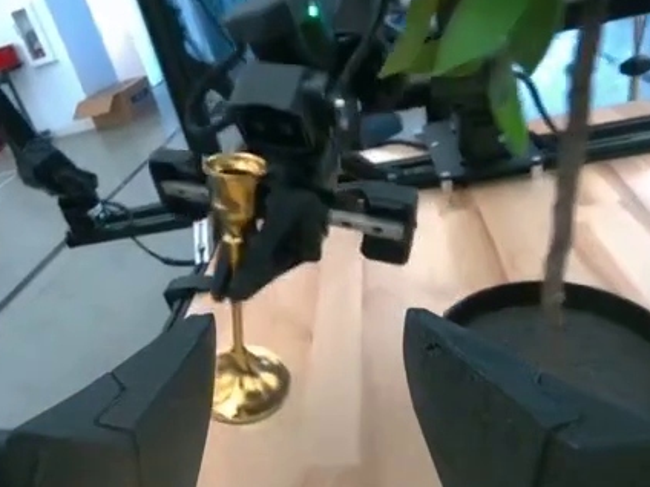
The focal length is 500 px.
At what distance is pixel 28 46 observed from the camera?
476.4 centimetres

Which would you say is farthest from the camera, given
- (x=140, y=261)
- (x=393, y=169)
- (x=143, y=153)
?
(x=143, y=153)

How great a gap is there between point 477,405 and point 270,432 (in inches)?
13.23

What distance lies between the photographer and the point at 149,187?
11.184 feet

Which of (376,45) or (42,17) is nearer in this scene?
(376,45)

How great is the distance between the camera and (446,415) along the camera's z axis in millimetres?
89

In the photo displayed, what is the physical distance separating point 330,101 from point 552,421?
0.259 meters

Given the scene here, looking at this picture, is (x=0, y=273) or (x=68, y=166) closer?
(x=68, y=166)

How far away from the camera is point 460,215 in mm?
610

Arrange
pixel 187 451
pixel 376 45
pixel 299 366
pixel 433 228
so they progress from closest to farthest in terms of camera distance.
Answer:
pixel 187 451 < pixel 376 45 < pixel 299 366 < pixel 433 228

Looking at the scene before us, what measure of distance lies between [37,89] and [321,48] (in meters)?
5.807

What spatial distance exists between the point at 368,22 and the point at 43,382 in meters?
1.951

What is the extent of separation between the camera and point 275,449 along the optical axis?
370 millimetres

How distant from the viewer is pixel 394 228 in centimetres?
30.6

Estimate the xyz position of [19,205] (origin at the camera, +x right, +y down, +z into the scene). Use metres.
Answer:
(-2.463, -0.304, 3.729)

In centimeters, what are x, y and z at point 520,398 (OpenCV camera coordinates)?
(2.6, 2.1, 7.1)

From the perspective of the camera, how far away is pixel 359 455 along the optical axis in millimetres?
354

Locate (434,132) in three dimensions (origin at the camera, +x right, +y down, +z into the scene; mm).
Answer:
(166, -171, 785)

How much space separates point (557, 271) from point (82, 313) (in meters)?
2.314

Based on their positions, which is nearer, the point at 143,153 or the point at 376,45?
the point at 376,45

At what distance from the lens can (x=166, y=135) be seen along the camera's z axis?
4397 millimetres

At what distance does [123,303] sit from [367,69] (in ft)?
6.871

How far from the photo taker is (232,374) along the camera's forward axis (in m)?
0.406
